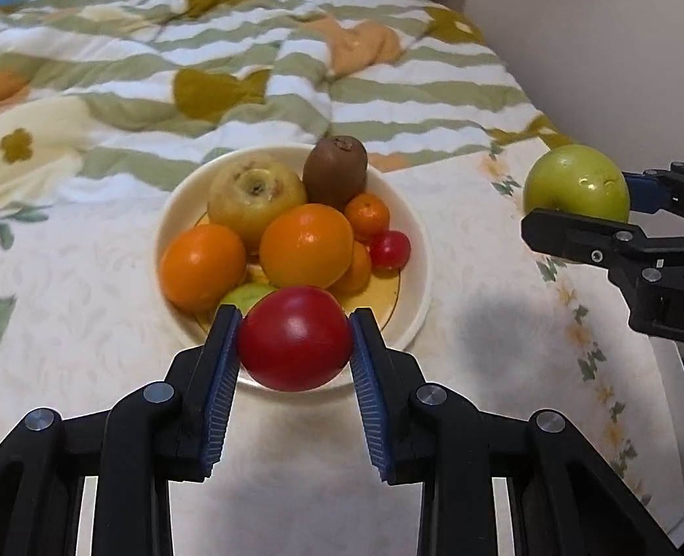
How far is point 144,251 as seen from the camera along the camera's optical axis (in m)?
0.289

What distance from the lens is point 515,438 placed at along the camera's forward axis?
0.237ft

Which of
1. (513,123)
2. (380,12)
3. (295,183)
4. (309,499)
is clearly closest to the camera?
(309,499)

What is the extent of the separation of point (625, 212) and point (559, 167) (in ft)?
0.126

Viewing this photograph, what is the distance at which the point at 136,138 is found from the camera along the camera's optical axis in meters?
0.578

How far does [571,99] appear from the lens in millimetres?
847

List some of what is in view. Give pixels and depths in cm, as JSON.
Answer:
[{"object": "bowl", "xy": [414, 234], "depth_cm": 30.4}, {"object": "red fruit", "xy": [296, 339], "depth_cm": 10.6}, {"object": "striped quilt", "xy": [142, 76], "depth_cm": 60.3}]

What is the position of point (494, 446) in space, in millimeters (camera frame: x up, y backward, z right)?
(-34, -70, 30)

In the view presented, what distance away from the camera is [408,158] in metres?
0.589

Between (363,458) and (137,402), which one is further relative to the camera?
(363,458)

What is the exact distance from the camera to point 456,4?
114.0cm

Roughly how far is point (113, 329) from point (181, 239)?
3.64 inches

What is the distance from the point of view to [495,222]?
36.4 cm

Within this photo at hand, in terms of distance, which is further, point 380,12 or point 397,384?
point 380,12

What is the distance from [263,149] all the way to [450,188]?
7.27 inches

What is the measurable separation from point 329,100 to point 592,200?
2.092 ft

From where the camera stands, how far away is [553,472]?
5.8cm

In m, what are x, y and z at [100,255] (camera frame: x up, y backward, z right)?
(0.012, -0.279, -0.190)
